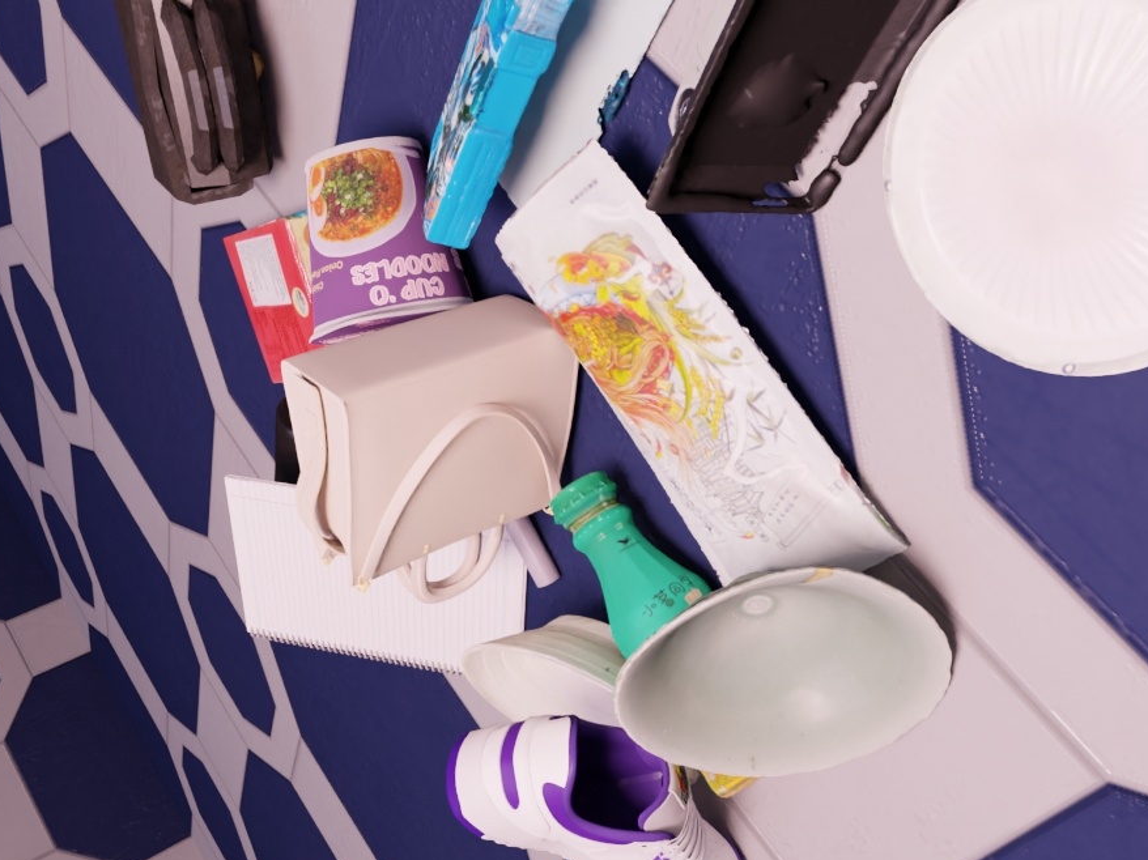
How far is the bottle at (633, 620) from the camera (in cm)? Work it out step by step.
Edge pixels: (590, 472), (748, 784)
True size ≈ 21.7 cm
Size in the image = √((748 − 590)² + (784 − 472)²) = 350 px
Focal length ≈ 1200 px
Distance = focal length × true size / size in the image = 1200 × 21.7 / 350 = 74.4 cm
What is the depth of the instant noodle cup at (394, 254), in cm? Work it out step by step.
Edge pixels: (342, 144), (393, 325)
True size ≈ 12.9 cm
Size in the image = √((393 − 342)² + (325 − 144)²) = 188 px
Distance = focal length × true size / size in the image = 1200 × 12.9 / 188 = 82.3 cm
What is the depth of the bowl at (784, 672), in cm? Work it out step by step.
Edge pixels: (617, 719), (949, 638)
True size ≈ 18.2 cm
Size in the image = √((949 − 617)² + (719 − 638)²) = 342 px
Distance = focal length × true size / size in the image = 1200 × 18.2 / 342 = 63.9 cm
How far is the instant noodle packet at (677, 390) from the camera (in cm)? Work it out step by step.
Edge pixels: (558, 170), (860, 570)
True size ≈ 28.2 cm
Size in the image = √((860 − 558)² + (570 − 170)²) = 501 px
Distance = focal length × true size / size in the image = 1200 × 28.2 / 501 = 67.5 cm
